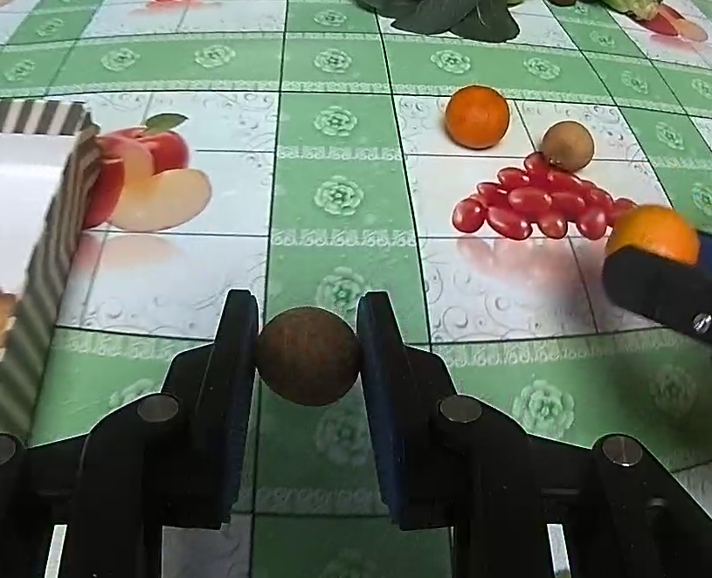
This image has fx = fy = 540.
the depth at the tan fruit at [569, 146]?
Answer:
22 centimeters
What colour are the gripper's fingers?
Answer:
Mostly black
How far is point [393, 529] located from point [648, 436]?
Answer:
10 centimeters
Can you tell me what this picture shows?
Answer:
A black robotic gripper holds a round brown object above a patterned tablecloth with oranges and other items on it.
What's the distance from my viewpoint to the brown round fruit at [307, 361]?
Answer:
11 centimeters
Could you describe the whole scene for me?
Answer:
A black gripper in the foreground holds a round brown item between its two fingers, over a green and white checked tablecloth printed with fruit and flowers. To the right are an orange, a small light brown round object, and another orange next to a second black gripper-like part. A striped box sits at the left edge, and dark green leaves are visible at the top.
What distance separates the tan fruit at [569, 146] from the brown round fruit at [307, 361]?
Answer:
17 centimeters
